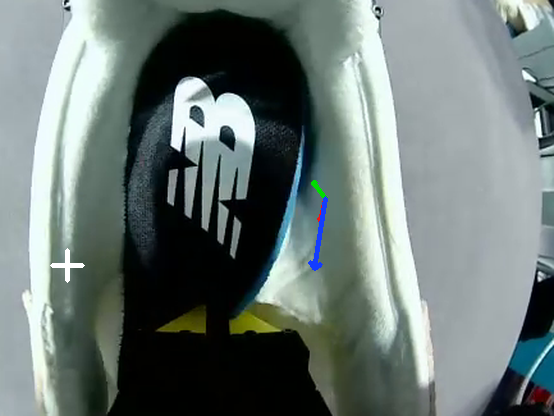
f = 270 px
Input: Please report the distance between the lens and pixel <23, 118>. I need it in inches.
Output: The depth is 4.0 inches.
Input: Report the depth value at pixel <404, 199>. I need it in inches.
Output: Depth: 6.0 inches.
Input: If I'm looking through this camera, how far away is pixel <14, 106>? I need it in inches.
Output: Maybe 3.9 inches.
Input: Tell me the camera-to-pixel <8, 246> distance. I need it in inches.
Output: Roughly 4.1 inches.
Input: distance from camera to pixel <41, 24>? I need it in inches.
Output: Looks like 3.9 inches.
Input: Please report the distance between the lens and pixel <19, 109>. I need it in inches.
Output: Close to 4.0 inches.
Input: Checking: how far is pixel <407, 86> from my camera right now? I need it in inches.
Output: The depth is 5.9 inches.
